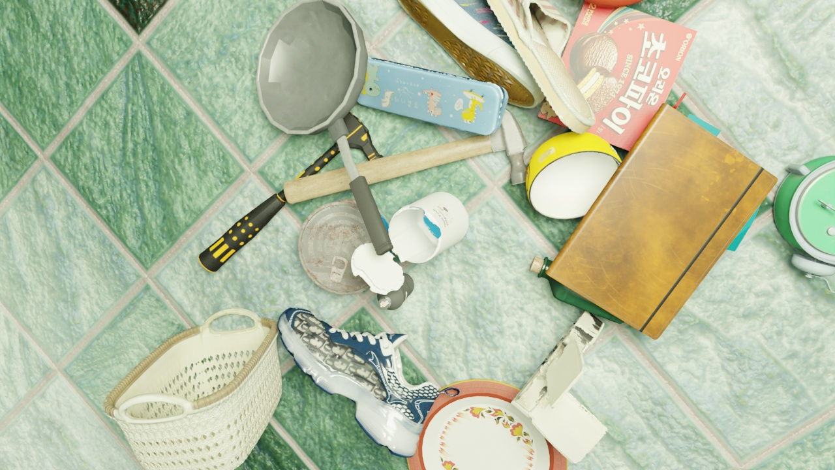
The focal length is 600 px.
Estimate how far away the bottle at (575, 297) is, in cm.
77.2
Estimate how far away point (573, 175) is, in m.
0.706
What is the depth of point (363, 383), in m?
0.794
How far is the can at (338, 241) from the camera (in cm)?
83.9
